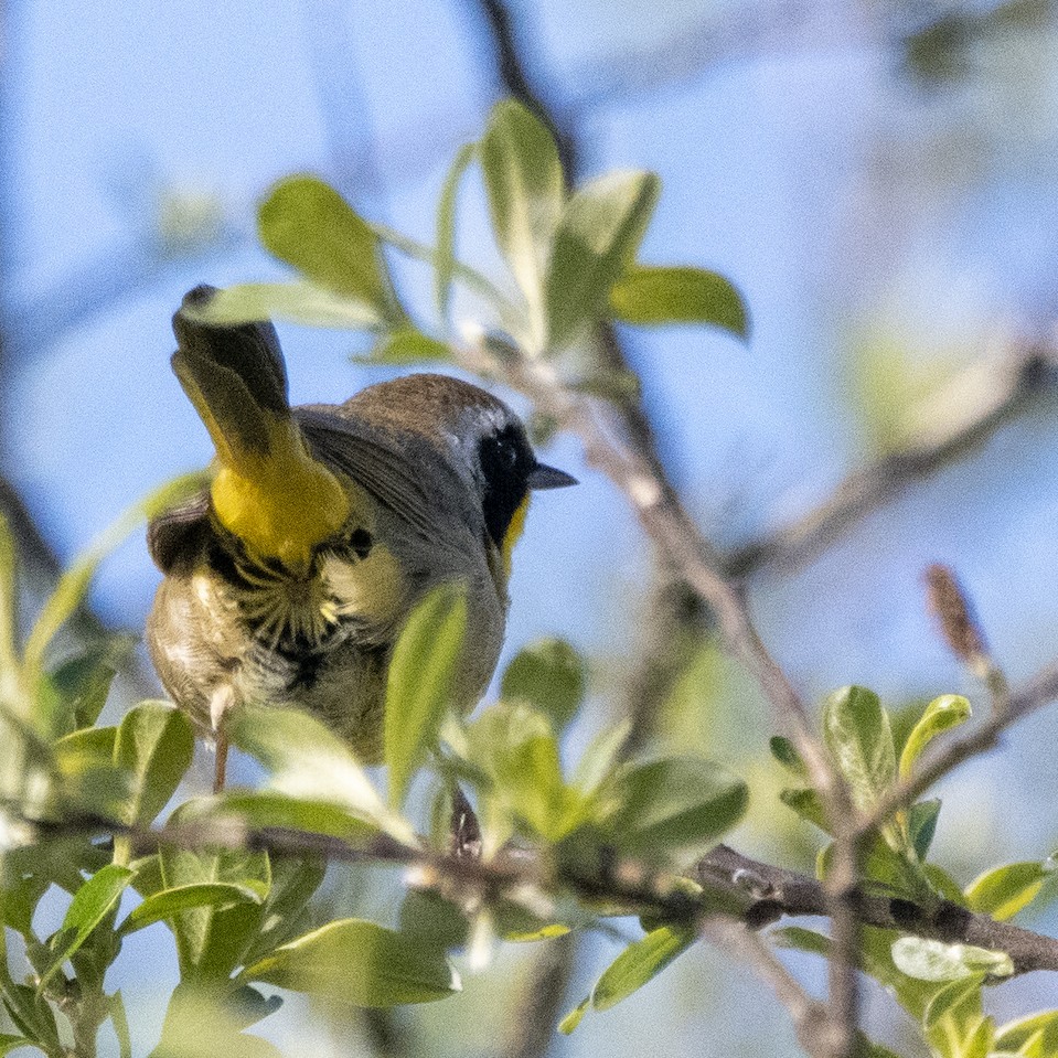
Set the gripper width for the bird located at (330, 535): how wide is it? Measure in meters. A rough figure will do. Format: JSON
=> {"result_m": 0.05}
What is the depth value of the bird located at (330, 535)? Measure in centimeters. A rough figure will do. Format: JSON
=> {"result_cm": 29}
